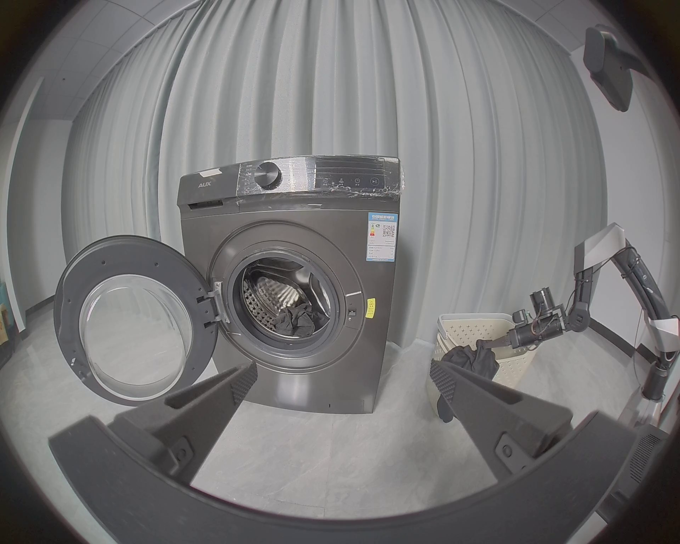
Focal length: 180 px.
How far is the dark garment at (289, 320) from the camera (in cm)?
65.2
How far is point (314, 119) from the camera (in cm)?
77.7
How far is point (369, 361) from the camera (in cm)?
51.4
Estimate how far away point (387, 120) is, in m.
0.673
